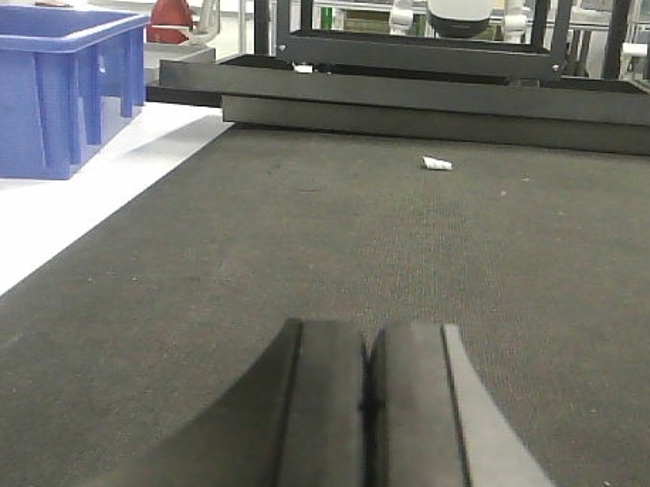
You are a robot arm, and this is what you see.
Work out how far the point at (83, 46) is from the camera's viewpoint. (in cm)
Looks like 80.3 cm.

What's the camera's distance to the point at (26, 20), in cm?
Close to 108.8 cm.

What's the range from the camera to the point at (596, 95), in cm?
Maybe 89.1 cm.

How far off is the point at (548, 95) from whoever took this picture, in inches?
Depth: 35.4 in.

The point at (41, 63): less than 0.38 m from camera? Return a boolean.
False

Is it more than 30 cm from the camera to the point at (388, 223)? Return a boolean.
True

